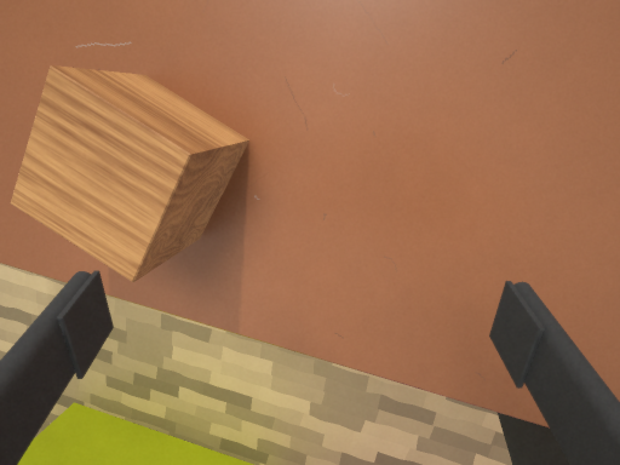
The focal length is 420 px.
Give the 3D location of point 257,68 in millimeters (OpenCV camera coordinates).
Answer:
(-23, -72, 185)

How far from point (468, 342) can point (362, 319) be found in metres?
0.051

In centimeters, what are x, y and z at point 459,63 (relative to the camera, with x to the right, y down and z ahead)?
(5.9, -6.7, 16.8)

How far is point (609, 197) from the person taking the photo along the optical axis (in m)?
0.170

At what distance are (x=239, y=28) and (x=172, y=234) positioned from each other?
9.3 centimetres

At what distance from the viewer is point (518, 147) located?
0.172 metres

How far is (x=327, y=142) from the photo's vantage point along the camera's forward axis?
0.188 m

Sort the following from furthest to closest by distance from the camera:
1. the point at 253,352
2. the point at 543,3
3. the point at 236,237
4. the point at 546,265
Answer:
1. the point at 253,352
2. the point at 236,237
3. the point at 546,265
4. the point at 543,3

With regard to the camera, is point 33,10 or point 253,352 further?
point 253,352

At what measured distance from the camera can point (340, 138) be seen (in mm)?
186

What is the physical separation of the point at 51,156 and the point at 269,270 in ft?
0.345

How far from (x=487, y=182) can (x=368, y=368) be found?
108 millimetres

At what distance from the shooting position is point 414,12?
166 mm

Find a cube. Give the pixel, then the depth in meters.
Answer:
[124,167], 0.148 meters

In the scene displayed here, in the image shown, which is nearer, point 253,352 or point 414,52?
point 414,52

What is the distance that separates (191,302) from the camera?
0.228 m

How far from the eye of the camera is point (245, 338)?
1307mm

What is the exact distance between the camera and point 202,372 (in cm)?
138.1
